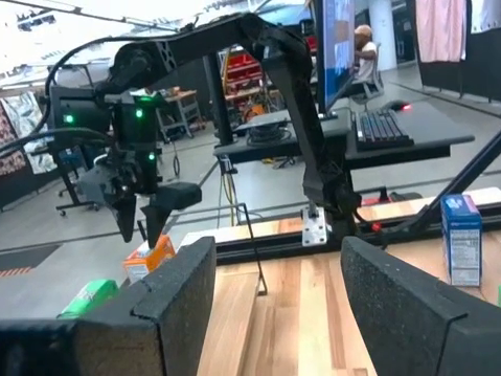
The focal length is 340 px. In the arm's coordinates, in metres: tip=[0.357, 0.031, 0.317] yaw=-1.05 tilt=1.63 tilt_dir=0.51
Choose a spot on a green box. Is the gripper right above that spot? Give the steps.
Green box: at (100, 289)
Where the gripper would land: below the picture
Offset right in the picture ≈ -0.240 m
Offset up in the picture ≈ 0.277 m
Picture right, in the arm's axes = (cos(yaw), sin(yaw)) = (cos(-1.05), sin(-1.05)) = (0.498, -0.867)
Picture up, in the arm's axes = (-sin(yaw), cos(yaw)) = (0.867, 0.498)
Move = offset right × picture right + offset up × picture up = -0.240 × (0.498, -0.867) + 0.277 × (0.867, 0.498) = (0.121, 0.346) m
Target = tip + move = (0.357, 0.031) + (0.121, 0.346) = (0.478, 0.377) m
Length of the move = √(0.121² + 0.346²) = 0.367 m
Lined up (within 0.02 m)? 0.367 ≥ 0.02, so no
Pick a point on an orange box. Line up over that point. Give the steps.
Orange box: at (144, 260)
Where the gripper would land: below the picture
Offset right in the picture ≈ -0.201 m
Offset up in the picture ≈ 0.340 m
Picture right, in the arm's axes = (cos(yaw), sin(yaw)) = (cos(-1.05), sin(-1.05)) = (0.498, -0.867)
Picture up, in the arm's axes = (-sin(yaw), cos(yaw)) = (0.867, 0.498)
Move = offset right × picture right + offset up × picture up = -0.201 × (0.498, -0.867) + 0.340 × (0.867, 0.498) = (0.195, 0.344) m
Target = tip + move = (0.357, 0.031) + (0.195, 0.344) = (0.552, 0.375) m
Length of the move = √(0.195² + 0.344²) = 0.395 m
Lined up to begin with (within 0.02 m)? 0.395 ≥ 0.02, so no
